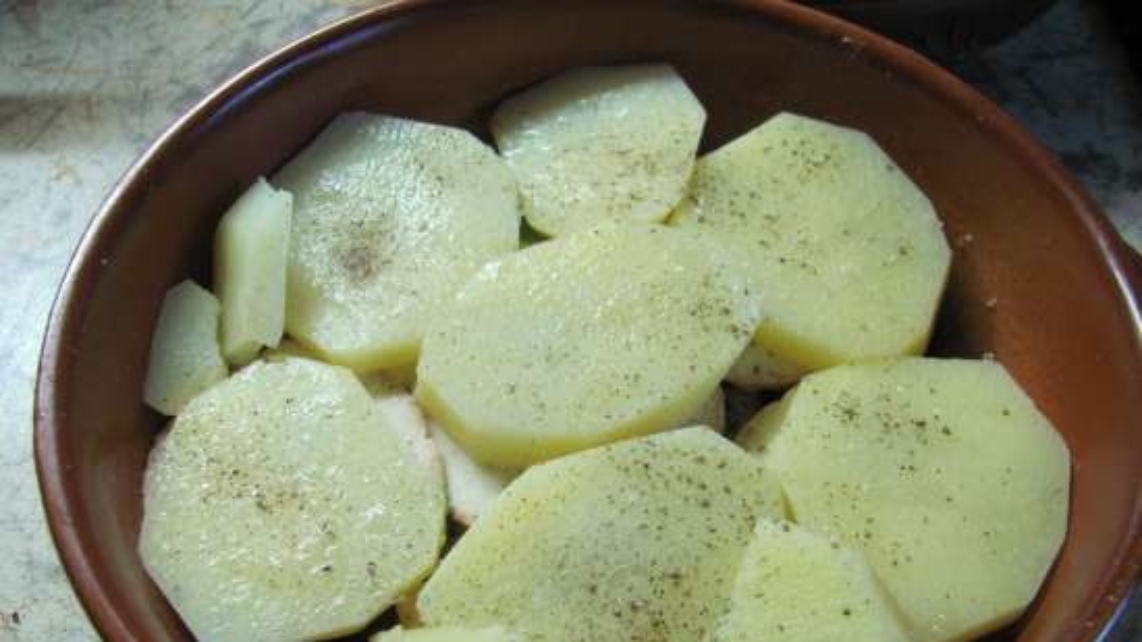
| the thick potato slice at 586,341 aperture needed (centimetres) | 4.3 |
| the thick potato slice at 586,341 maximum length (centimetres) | 7.2 |
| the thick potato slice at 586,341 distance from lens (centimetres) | 38.2 |
